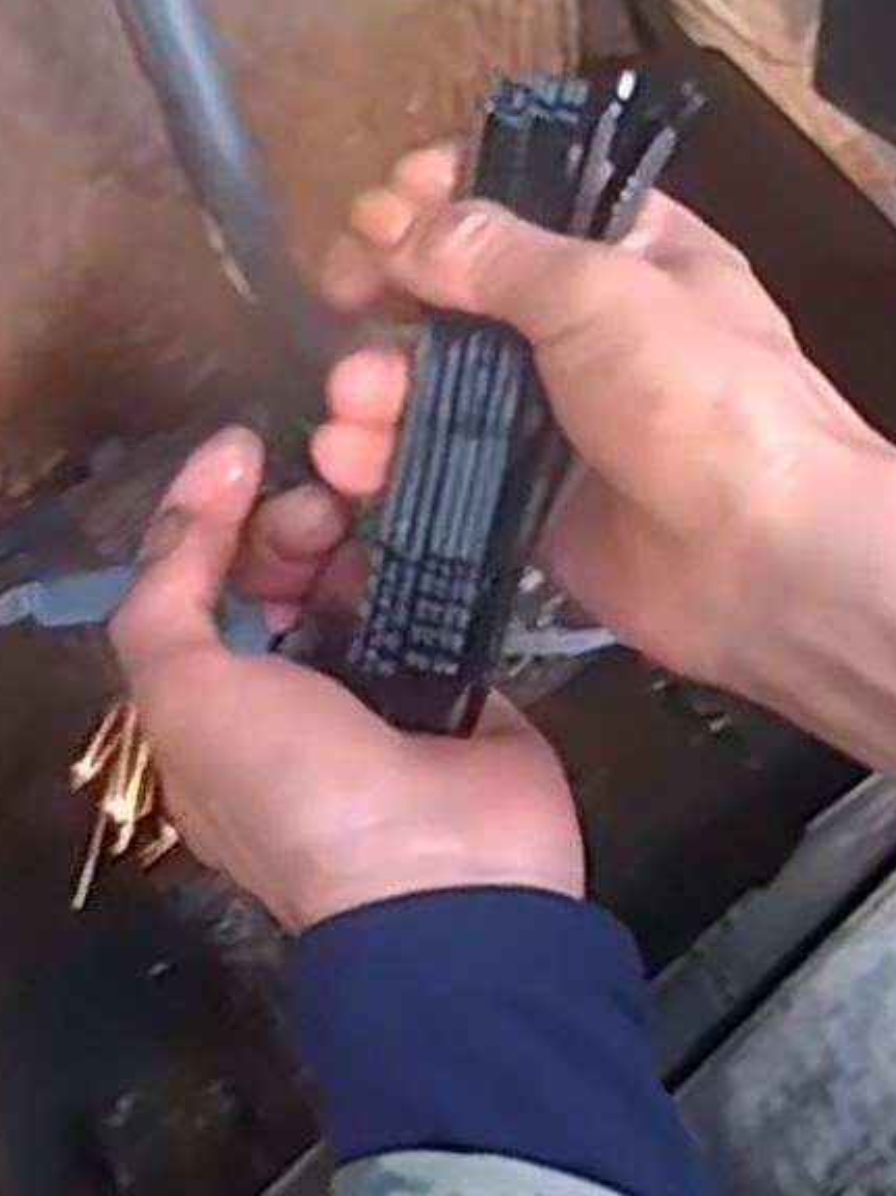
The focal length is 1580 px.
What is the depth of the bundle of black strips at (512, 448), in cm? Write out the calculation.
Endpoints: (633, 66), (394, 725)
Real size ≈ 16.1 cm
Apparent size = √((633 - 394)² + (725 - 66)²) = 701 px
Distance from the camera = focal length · real size / apparent size = 1580 · 16.1 / 701 = 36.3 cm
